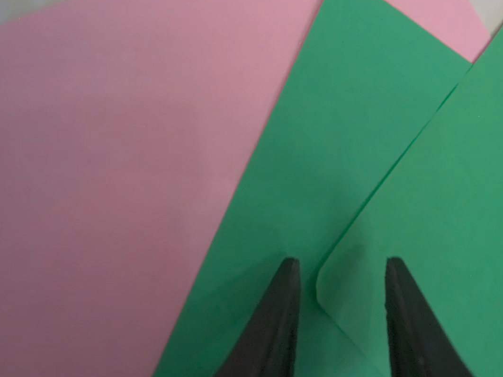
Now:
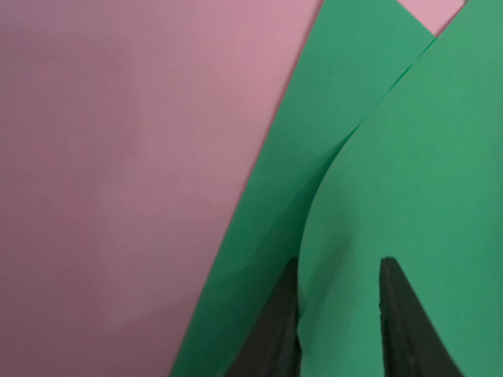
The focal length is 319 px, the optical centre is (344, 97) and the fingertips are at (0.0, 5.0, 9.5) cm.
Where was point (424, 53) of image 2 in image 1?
[461, 79]
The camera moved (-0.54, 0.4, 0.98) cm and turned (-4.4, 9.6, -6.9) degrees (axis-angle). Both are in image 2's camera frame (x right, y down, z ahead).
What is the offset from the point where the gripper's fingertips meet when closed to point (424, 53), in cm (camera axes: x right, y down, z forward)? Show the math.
Match in image 1: (461, 79)
Lens distortion: small
Corrected for the turn = (461, 79) rotated by (4.4, -9.6, 6.9) degrees = (407, 66)
Parallax in x = 407 − 424 = -17 px
Pixels from centre = 407 − 344 = 63 px
Depth = (focal length × move right − pixels from centre × move ahead) ÷ parallax = (319 × (-0.54) − 63 × 0.98) ÷ (-17) = (-172.26 − 61.74) ÷ (-17) = -234 ÷ (-17) = 13.8 cm
Right of the camera = (x − centre x) × depth ÷ focal length = (424 − 344) × 13.8 ÷ 319 = 3.5 cm
Down from the camera = (y − centre y) × depth ÷ focal length = (53 − 97) × 13.8 ÷ 319 = -1.9 cm
Offset = (right, down, depth) − fingertips = (3.5, -1.9, 13.8) − (0.0, 5.0, 9.5) = (3.5, -6.9, 4.3) cm
Would the fingertips close on that exact spot? no
